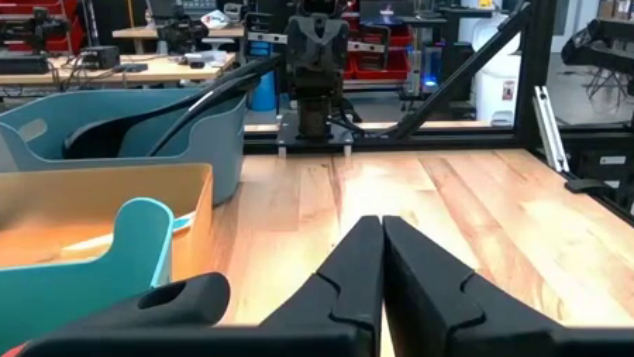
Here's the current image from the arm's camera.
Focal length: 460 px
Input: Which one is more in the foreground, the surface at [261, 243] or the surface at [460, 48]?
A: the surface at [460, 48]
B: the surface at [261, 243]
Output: B
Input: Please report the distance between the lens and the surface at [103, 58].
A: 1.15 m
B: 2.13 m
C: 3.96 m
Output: B
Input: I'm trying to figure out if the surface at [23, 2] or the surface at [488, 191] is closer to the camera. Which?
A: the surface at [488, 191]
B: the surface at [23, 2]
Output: A
